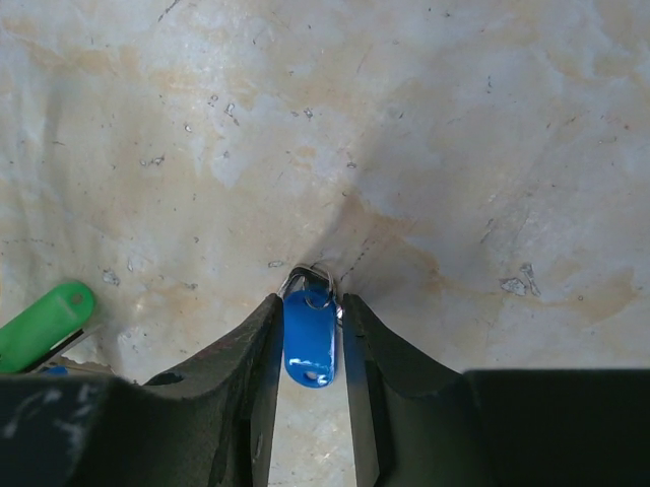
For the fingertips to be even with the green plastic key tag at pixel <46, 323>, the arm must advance 0.7 cm.
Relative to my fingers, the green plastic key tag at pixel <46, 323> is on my left.
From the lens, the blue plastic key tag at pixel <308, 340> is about 15.1 cm away.
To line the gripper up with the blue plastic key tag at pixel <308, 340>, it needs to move 0.3 cm left.
